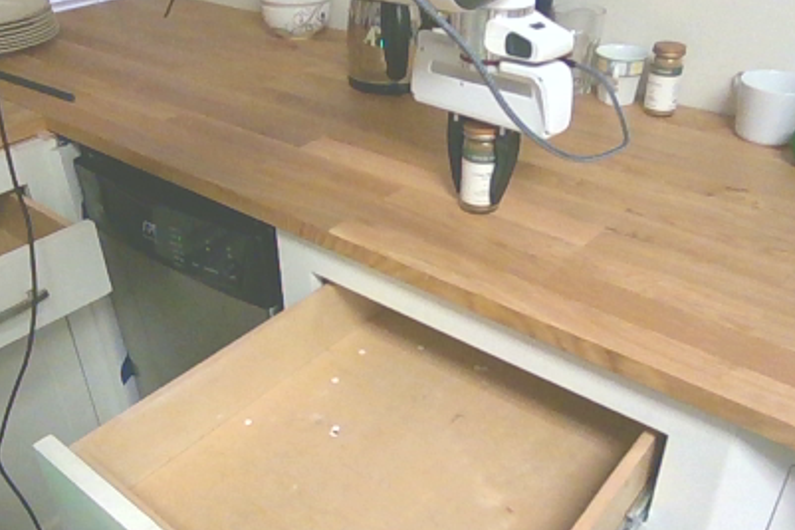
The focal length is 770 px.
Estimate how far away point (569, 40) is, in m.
0.779
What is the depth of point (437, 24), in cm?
86.6
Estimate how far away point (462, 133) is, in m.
0.884
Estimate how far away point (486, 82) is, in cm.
82.9
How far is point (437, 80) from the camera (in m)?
0.876
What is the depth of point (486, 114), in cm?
84.0
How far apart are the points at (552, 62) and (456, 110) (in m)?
0.132
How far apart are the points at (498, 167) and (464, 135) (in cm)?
5.7
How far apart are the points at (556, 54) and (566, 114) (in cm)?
6.2
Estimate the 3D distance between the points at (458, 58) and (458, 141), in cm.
9.7
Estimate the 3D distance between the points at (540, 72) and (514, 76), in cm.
4.1
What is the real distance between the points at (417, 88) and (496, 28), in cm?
15.3
